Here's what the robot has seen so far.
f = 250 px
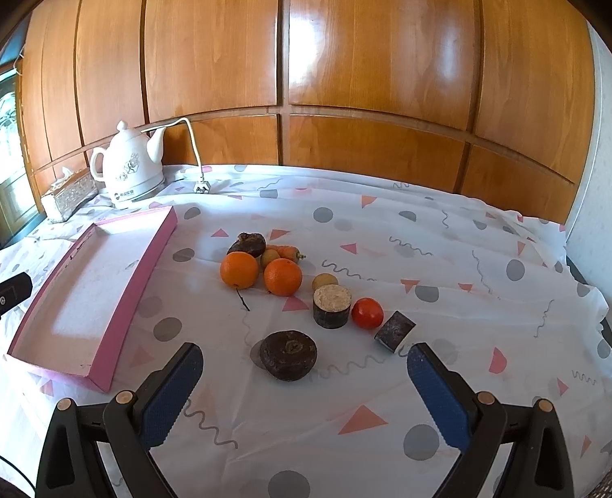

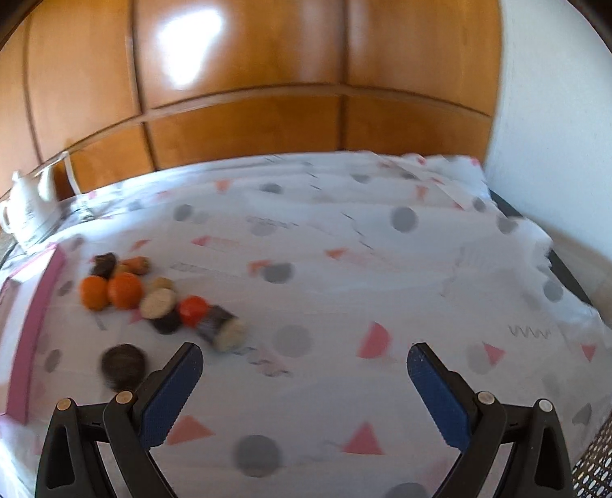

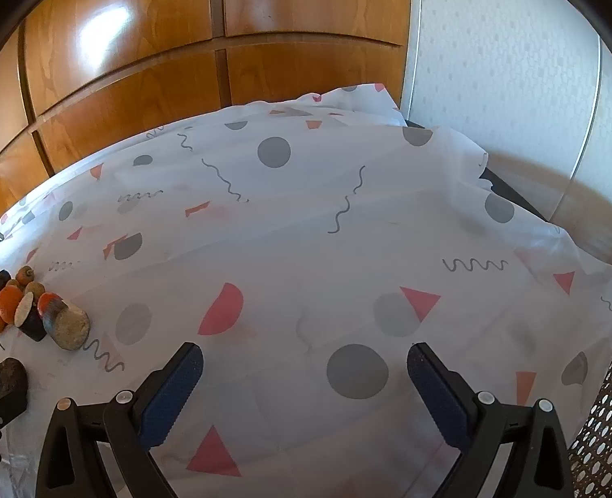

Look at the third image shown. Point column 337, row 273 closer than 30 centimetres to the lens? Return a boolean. true
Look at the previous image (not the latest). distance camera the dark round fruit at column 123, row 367 13.7 centimetres
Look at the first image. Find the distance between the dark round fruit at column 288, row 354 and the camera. 17.3 centimetres
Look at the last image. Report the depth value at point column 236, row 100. 37.9 centimetres
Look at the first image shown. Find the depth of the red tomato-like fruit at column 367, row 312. 21.3 centimetres
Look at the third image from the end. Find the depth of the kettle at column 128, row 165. 41.2 centimetres
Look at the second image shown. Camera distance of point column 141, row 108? 35.7 centimetres
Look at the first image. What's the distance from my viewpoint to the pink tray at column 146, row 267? 25.2 centimetres
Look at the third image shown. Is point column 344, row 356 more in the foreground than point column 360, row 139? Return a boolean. true
